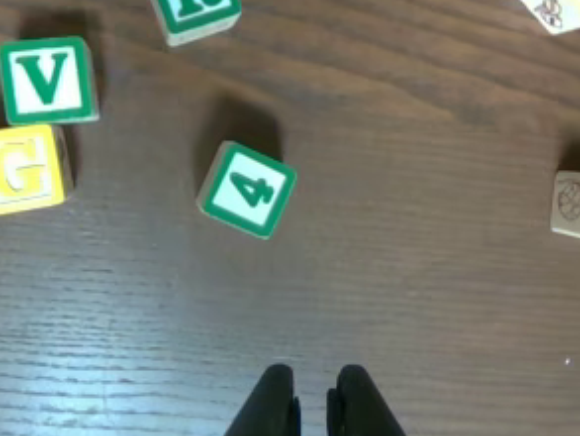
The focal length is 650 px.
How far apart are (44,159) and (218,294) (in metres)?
0.095

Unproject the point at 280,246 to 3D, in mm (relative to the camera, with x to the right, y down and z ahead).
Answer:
(-4, 13, 292)

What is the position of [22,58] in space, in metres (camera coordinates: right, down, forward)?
(-0.097, -0.058, 0.233)

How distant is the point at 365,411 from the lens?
77mm

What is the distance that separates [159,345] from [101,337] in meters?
0.024

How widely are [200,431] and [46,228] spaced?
0.367ft

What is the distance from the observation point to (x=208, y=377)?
0.959 ft

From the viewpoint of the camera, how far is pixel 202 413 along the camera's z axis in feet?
0.964

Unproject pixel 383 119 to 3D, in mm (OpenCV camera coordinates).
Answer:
(43, -45, 294)

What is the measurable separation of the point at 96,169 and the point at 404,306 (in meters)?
0.153

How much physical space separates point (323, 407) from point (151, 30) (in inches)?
7.32

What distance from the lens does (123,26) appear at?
0.876 ft

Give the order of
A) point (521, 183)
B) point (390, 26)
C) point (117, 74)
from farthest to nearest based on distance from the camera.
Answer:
point (521, 183) > point (390, 26) > point (117, 74)

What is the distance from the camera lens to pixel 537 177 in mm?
313

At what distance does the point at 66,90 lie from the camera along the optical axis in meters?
0.237

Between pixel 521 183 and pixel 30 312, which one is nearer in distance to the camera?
pixel 30 312

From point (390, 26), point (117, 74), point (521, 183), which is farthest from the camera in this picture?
point (521, 183)

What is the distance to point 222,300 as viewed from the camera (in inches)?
11.39

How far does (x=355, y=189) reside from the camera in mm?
295

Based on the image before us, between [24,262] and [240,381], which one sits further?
[240,381]

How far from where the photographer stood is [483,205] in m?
0.309

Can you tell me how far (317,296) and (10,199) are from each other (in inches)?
5.37

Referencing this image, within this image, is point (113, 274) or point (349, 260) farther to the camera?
point (349, 260)
